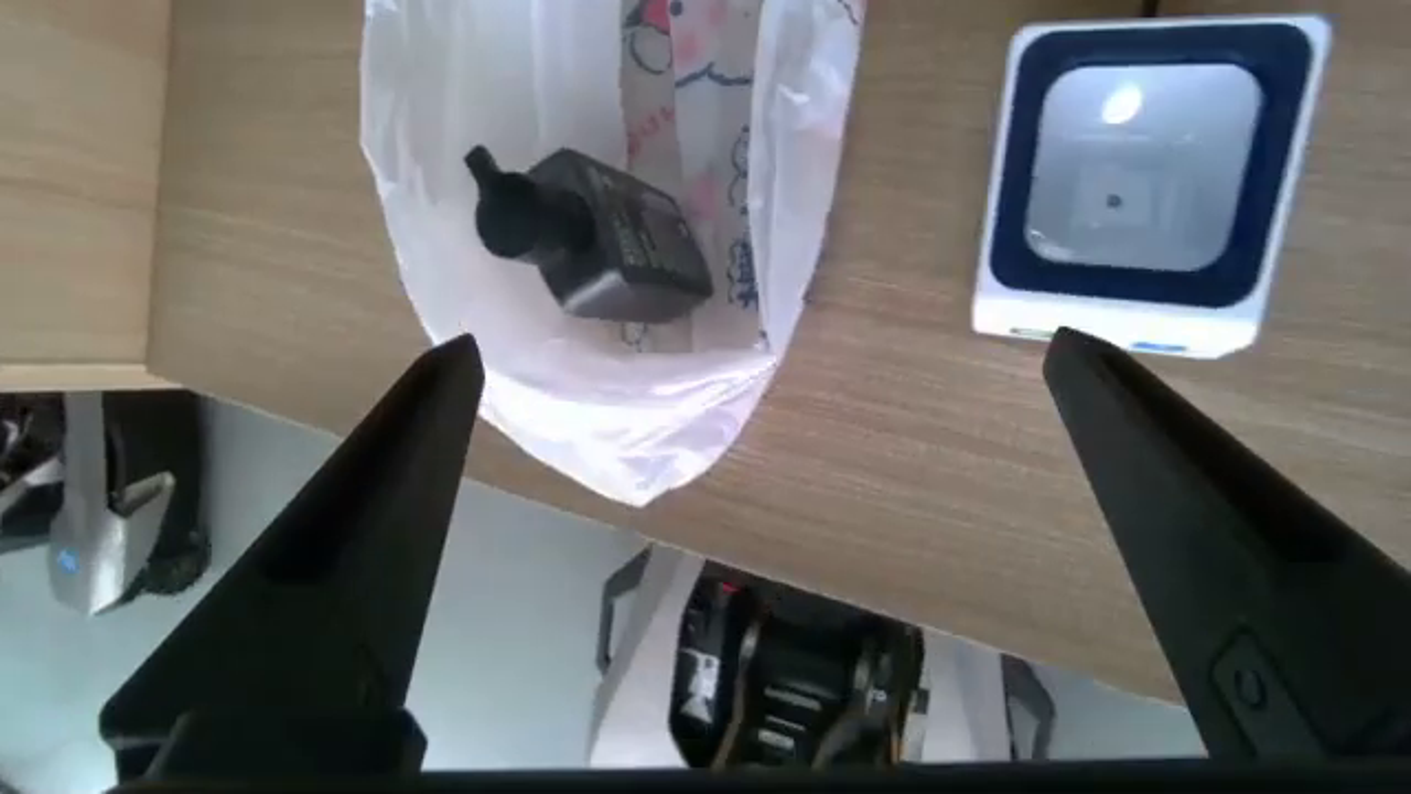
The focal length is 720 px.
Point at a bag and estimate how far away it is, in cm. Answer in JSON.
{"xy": [693, 89], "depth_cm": 35.6}
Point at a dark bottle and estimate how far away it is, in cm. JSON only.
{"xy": [569, 217], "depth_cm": 27.5}
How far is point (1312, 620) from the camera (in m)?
0.071
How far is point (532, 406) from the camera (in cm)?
29.3
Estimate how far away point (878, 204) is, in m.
0.327
